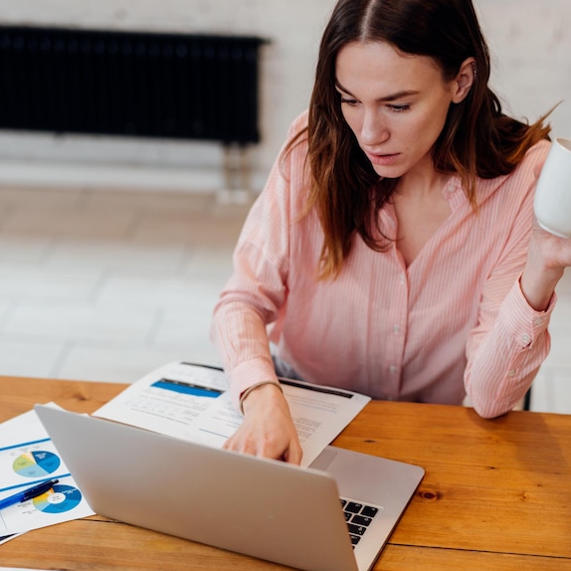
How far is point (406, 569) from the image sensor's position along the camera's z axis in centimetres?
94

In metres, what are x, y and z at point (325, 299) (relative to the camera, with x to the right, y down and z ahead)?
(0.07, 0.02, 1.47)

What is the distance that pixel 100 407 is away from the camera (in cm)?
121

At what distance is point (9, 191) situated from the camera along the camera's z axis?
392 cm

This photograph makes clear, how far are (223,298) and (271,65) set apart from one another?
2.46 metres

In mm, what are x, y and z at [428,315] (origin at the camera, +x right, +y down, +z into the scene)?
(235, 50, 1437)

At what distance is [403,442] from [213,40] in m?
2.75

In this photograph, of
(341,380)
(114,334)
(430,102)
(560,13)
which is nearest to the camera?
(430,102)

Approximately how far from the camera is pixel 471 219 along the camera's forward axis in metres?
1.37

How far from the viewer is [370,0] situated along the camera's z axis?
1.15 metres

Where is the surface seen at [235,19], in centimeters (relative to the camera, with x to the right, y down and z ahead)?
(-21, -110, 363)

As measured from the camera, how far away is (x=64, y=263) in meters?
3.29

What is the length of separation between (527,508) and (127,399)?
1.81 feet

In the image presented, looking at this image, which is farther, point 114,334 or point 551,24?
point 551,24

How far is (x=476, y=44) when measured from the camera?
3.98 ft

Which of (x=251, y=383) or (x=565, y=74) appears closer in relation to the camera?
(x=251, y=383)

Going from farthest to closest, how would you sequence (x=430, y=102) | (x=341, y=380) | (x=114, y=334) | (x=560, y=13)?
(x=560, y=13)
(x=114, y=334)
(x=341, y=380)
(x=430, y=102)

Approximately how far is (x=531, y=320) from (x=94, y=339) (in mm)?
1896

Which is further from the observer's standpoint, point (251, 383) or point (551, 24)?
point (551, 24)

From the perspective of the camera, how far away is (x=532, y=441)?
1.15 meters

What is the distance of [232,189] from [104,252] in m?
0.77

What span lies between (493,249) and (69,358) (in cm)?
170

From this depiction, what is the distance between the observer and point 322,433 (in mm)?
1154
